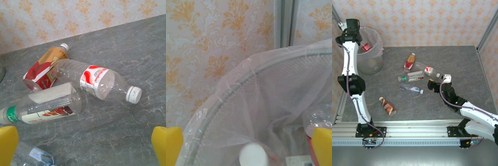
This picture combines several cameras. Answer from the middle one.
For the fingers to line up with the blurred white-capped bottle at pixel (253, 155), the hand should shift 6 millimeters to the right.
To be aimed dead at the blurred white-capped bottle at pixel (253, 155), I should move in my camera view down.
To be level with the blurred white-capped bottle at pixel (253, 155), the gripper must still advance 12 millimeters.
